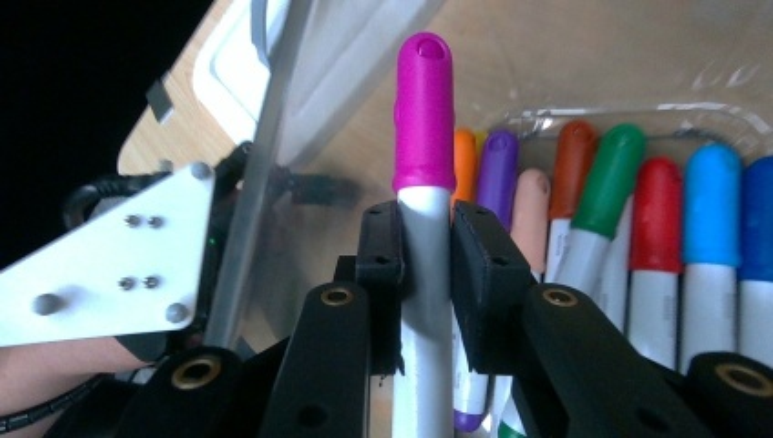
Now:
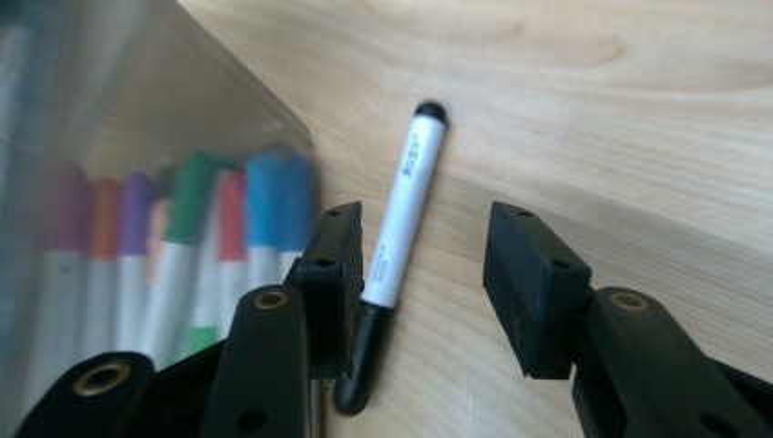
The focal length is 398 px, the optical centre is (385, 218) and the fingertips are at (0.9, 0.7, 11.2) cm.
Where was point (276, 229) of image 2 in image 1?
[740, 245]
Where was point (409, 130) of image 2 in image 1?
out of view
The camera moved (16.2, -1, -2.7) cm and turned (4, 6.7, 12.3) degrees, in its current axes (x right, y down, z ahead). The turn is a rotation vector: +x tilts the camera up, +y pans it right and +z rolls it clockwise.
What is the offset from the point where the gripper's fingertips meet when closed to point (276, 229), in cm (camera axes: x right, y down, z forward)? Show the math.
In image 1: (740, 245)
Lens distortion: small
Corrected for the turn = (740, 245) rotated by (-4, -6.7, -12.3) degrees = (665, 204)
Parallax in x = 665 - 276 = 389 px
Pixels from centre = 665 - 385 = 280 px
Depth = (focal length * move right - pixels from centre * move ahead) / parallax = (398 * 16.2 - 280 * (-2.7)) / 389 = (6447.6 - (-756)) / 389 = 7203.6 / 389 = 18.5 cm
Right of the camera = (x - centre x) * depth / focal length = (276 - 385) * 18.5 / 398 = -5.1 cm
Down from the camera = (y - centre y) * depth / focal length = (229 - 218) * 18.5 / 398 = 0.5 cm
From the fingertips = (right, down, depth) - fingertips = (-5.1, 0.5, 18.5) - (0.9, 0.7, 11.2) = (-6.0, -0.2, 7.3) cm
Between the fingers? no
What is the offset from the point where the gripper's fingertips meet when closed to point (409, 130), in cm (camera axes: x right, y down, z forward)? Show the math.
In image 1: out of view, so can't triangulate
Depth ≈ 17.1 cm
Right of the camera = (x - centre x) * depth / focal length = (409 - 385) * 17.1 / 398 = 1.0 cm
Down from the camera = (y - centre y) * depth / focal length = (130 - 218) * 17.1 / 398 = -3.8 cm
From the fingertips = (right, down, depth) - fingertips = (1.0, -3.8, 17.1) - (0.9, 0.7, 11.2) = (0.1, -4.5, 5.9) cm
Between the fingers? no
